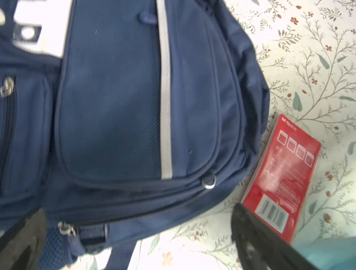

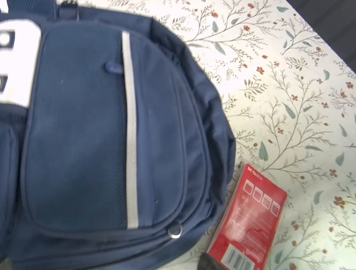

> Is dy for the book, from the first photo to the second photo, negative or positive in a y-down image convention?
Positive
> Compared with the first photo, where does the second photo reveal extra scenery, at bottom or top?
Top
